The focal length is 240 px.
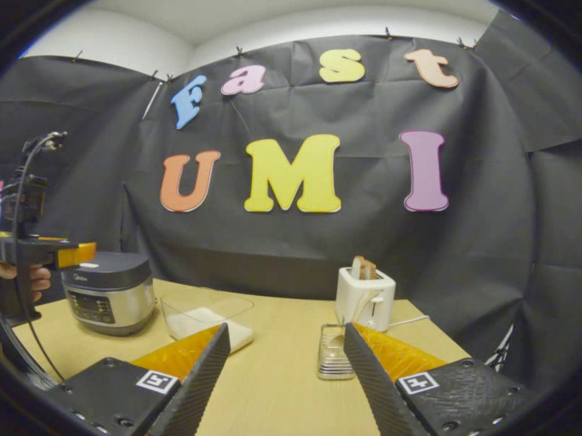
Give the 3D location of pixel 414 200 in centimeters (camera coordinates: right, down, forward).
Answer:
(39.0, -7.3, 67.8)

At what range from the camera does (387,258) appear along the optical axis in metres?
0.732

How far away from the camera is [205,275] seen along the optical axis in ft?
3.013

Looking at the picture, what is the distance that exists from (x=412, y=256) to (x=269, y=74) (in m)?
1.033

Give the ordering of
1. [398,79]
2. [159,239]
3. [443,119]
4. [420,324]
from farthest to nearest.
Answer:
[159,239], [398,79], [443,119], [420,324]

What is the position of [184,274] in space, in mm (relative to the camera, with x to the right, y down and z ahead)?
(-475, 275, 951)

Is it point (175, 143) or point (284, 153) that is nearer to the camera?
point (284, 153)

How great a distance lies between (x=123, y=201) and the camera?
0.997m

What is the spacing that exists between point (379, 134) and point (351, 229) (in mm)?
390

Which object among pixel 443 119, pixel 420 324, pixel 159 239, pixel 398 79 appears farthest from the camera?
pixel 159 239

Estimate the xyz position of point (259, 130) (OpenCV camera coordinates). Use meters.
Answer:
(-0.121, -0.396, 0.879)

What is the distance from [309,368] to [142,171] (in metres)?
1.173

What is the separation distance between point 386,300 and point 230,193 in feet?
2.246

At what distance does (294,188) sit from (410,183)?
1.265 feet

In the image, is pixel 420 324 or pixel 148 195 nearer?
pixel 420 324

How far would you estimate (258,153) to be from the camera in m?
0.863

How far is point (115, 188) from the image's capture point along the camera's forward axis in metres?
0.951

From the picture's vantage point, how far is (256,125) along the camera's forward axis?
886 millimetres

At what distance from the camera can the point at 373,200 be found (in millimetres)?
722

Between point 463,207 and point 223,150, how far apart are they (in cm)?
93.6

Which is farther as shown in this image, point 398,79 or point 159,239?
point 159,239

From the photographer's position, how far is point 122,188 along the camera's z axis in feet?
3.246

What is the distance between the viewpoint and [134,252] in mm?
1017
